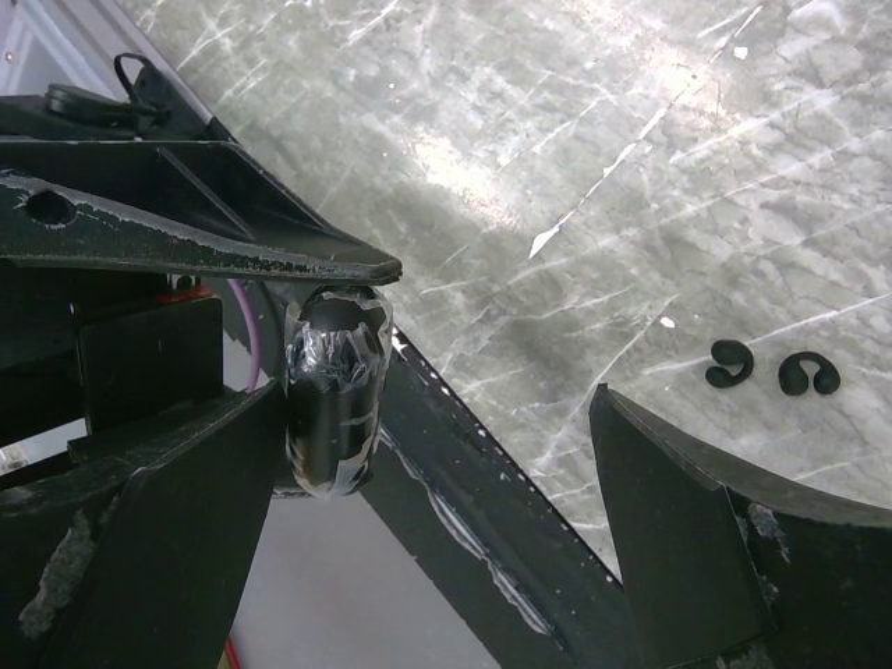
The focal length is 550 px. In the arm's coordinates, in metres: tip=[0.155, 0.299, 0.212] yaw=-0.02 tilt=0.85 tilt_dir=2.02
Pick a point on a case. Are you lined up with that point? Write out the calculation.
Case: at (335, 555)
Going straight down, the gripper lands at: (606, 321)
Offset right in the picture ≈ -0.210 m
Offset up in the picture ≈ -0.203 m
Picture right, in the arm's axes = (cos(yaw), sin(yaw)) = (cos(-0.02), sin(-0.02)) = (1.000, -0.020)
Picture up, in the arm's axes = (-sin(yaw), cos(yaw)) = (0.020, 1.000)
Move = offset right * picture right + offset up * picture up = -0.210 * (1.000, -0.020) + (-0.203) * (0.020, 1.000) = (-0.214, -0.199) m
Target = tip + move = (0.155, 0.299) + (-0.214, -0.199) = (-0.059, 0.100) m
Distance to move = sqrt((-0.214)^2 + (-0.199)^2) = 0.292 m
Lined up (within 0.02 m)? 0.292 >= 0.02, so no
